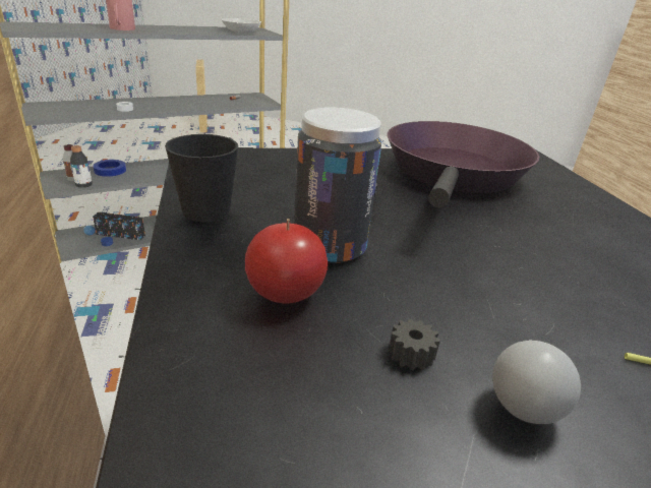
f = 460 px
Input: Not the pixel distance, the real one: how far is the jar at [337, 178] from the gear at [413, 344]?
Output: 0.17 meters
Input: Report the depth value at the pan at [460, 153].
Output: 0.82 meters
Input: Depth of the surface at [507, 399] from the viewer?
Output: 0.31 meters
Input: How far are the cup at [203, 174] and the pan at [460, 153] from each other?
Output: 0.50 meters
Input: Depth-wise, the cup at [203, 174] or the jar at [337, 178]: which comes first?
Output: The jar
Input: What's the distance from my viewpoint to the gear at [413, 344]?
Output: 0.36 meters
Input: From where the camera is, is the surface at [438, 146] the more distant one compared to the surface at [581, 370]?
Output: Yes
